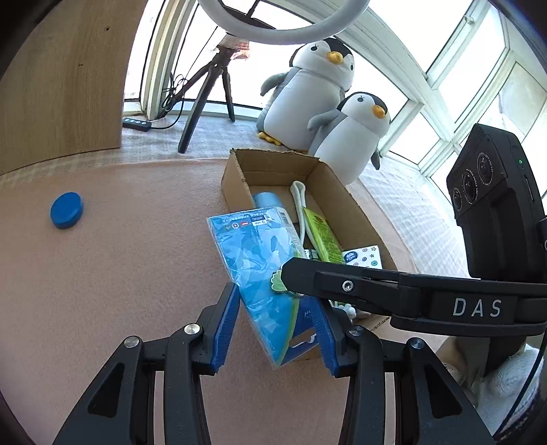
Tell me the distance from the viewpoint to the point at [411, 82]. 47.1 cm
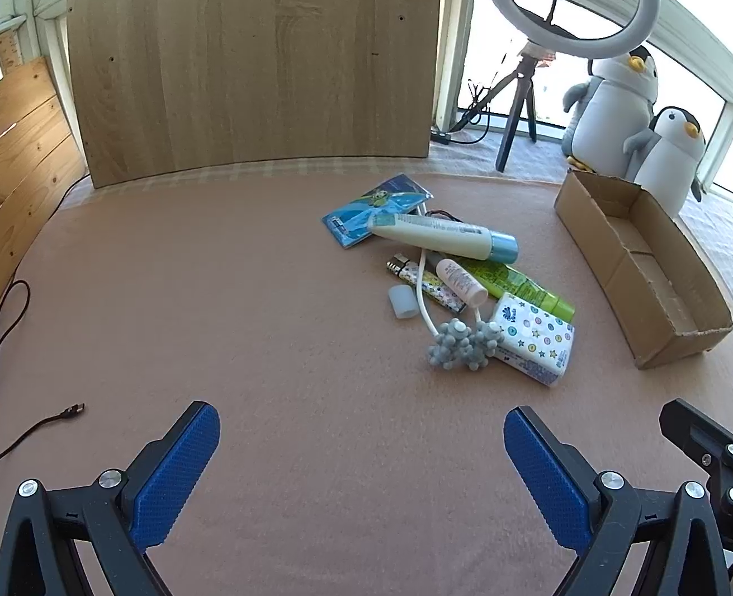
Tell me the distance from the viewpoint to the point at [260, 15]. 31.4 cm
